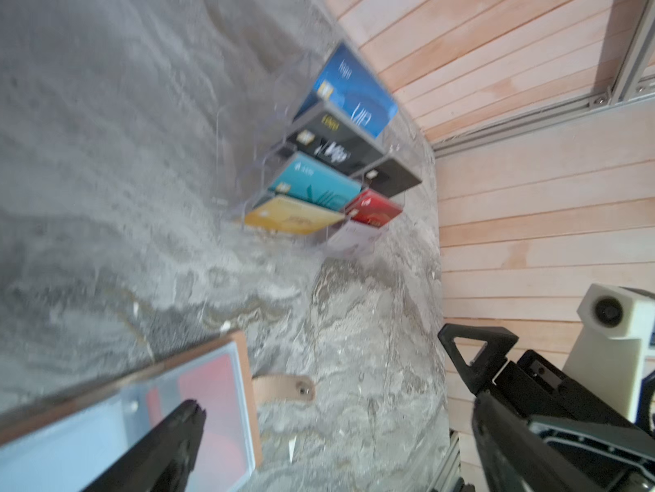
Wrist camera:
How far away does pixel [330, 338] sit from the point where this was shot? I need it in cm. 31.6 centimetres.
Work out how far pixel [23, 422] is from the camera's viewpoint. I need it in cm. 13.0 centimetres.
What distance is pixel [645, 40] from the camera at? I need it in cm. 42.8 centimetres.
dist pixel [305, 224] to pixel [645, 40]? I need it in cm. 61.3 centimetres.
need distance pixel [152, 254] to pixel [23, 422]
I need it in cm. 9.2 centimetres.
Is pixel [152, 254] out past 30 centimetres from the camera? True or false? False.
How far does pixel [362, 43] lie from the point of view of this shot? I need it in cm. 47.4 centimetres.
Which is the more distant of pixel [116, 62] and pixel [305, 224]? Pixel [305, 224].
